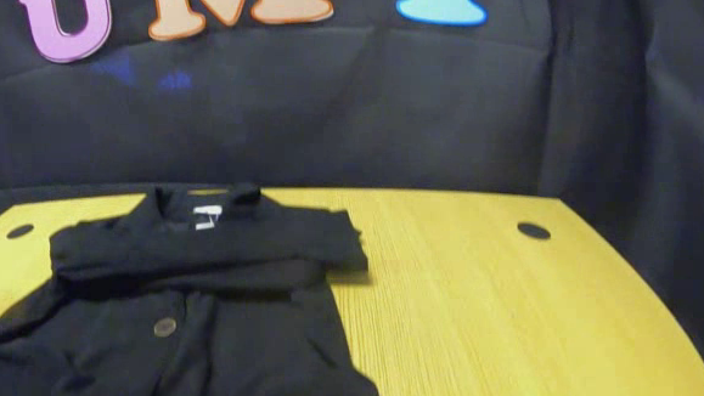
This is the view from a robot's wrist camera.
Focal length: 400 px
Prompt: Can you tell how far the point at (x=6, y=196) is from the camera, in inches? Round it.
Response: Estimated at 30 in.

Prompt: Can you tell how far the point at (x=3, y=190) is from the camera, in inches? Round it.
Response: Estimated at 30 in.

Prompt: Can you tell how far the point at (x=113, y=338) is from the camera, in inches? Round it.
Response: Estimated at 11 in.

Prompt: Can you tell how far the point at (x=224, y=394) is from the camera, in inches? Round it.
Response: Estimated at 9 in.

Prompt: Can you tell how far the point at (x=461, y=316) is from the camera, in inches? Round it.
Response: Estimated at 14 in.

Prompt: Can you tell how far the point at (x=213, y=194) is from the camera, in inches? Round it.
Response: Estimated at 24 in.

